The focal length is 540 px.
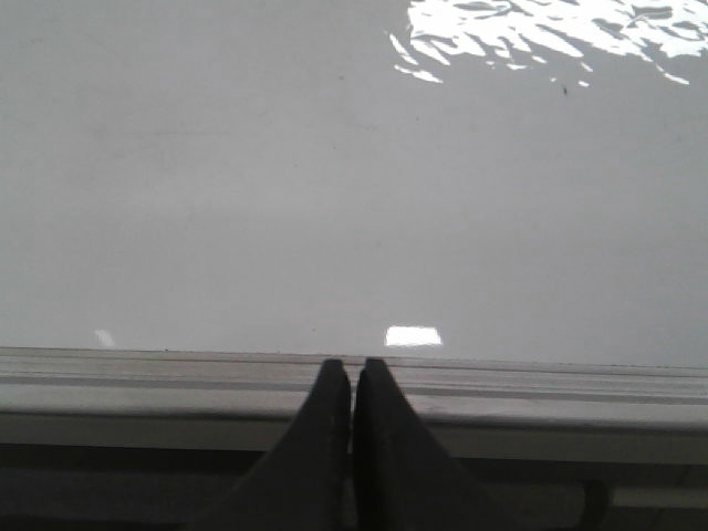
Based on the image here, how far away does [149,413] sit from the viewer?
0.169 meters

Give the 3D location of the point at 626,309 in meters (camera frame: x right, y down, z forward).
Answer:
(0.092, 0.022, 0.186)

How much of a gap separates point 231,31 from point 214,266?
84 millimetres

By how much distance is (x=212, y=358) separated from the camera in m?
0.181

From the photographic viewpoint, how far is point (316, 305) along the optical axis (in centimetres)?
18.6

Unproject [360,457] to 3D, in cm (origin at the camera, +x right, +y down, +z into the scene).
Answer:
(0.1, 3.8, 9.8)

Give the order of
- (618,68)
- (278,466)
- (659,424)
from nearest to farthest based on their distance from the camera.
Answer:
(278,466) < (659,424) < (618,68)

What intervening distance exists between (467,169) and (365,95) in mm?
45

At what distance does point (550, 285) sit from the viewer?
187mm

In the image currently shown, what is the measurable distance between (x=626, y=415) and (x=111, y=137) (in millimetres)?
196

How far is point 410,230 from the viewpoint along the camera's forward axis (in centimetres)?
19.0

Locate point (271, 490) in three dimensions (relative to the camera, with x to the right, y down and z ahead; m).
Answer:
(-0.010, 0.030, 0.068)

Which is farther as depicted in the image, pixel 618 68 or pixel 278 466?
pixel 618 68

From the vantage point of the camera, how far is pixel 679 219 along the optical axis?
0.189 metres

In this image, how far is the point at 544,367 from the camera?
18.2 cm

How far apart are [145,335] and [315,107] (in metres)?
0.098

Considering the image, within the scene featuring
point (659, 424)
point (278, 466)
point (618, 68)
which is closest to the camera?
point (278, 466)

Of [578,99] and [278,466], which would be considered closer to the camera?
[278,466]

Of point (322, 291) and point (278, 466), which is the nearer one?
point (278, 466)

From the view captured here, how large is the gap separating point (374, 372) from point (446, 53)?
13.4cm

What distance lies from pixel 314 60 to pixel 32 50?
10.0 cm

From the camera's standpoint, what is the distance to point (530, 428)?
175 millimetres

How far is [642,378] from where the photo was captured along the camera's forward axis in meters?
0.181
